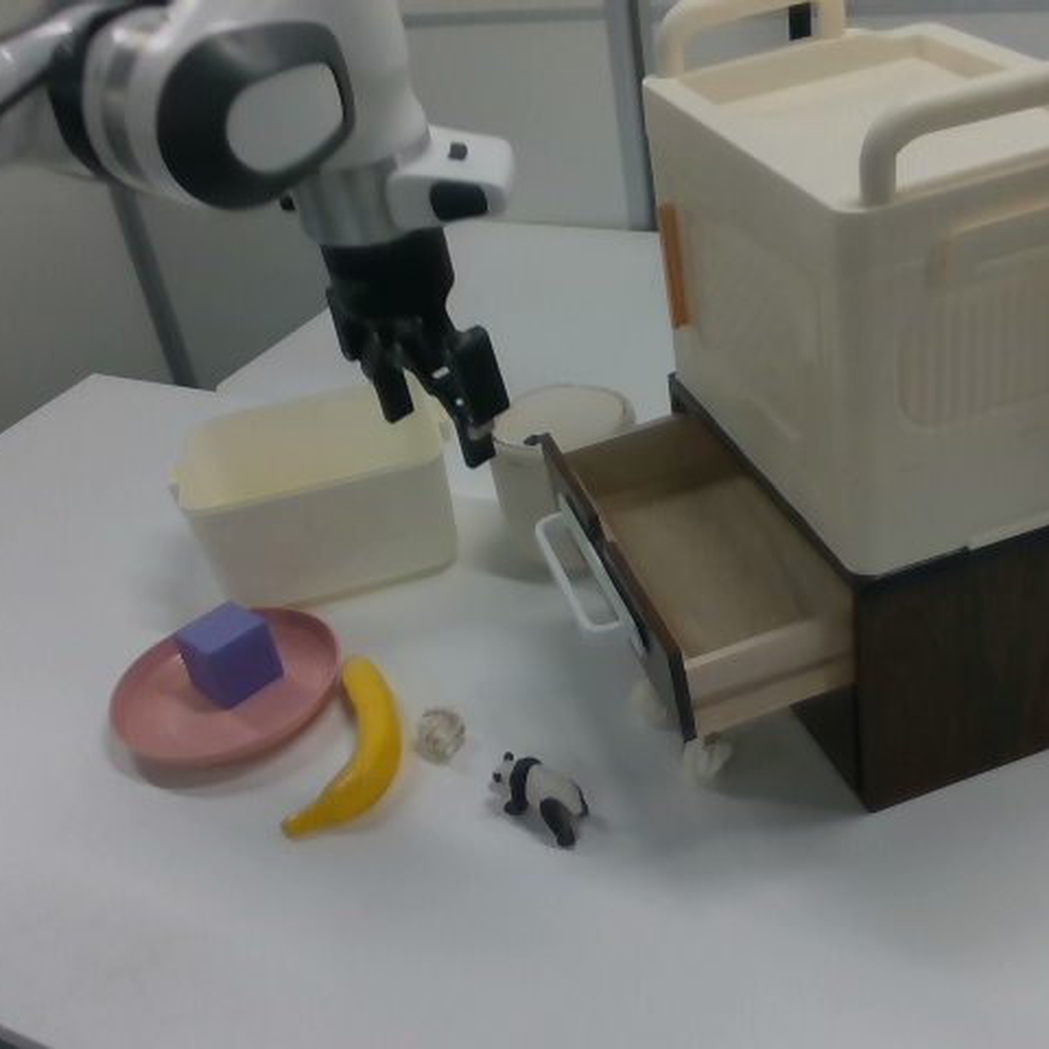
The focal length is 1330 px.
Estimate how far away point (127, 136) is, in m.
0.661
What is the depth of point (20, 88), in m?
0.689
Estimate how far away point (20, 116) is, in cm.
69.3
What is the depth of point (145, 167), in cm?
66.9
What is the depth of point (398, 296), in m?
0.799
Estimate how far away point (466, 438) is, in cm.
85.9
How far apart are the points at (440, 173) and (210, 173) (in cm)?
14.1
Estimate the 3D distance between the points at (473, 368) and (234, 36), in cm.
24.3
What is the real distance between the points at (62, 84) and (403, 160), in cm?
18.0
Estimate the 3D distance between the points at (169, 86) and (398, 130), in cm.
14.2
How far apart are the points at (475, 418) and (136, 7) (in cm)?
29.4
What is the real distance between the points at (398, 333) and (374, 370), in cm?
6.3
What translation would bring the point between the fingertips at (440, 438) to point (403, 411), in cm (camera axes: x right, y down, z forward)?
-2.9, -2.0, 2.5
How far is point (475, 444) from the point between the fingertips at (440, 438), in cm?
5.7
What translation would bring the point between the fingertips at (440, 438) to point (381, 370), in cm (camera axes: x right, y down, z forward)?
-4.0, -4.6, 0.0
